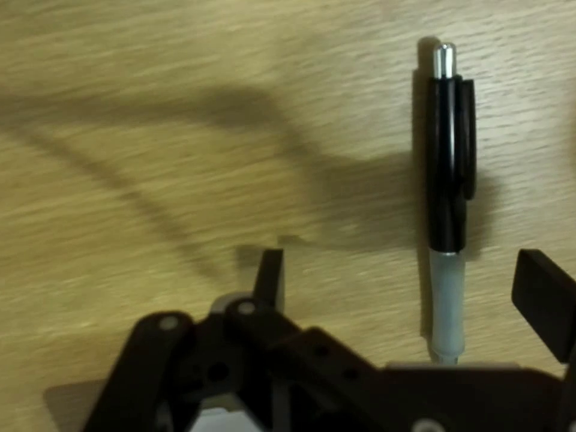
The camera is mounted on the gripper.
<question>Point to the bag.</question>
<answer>I can't see the bag here.</answer>
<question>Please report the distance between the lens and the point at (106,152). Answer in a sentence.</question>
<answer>The distance between the camera and the point at (106,152) comes out to 157 mm.</answer>
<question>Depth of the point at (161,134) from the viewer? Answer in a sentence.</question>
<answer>The camera is separated from the point at (161,134) by 155 mm.</answer>
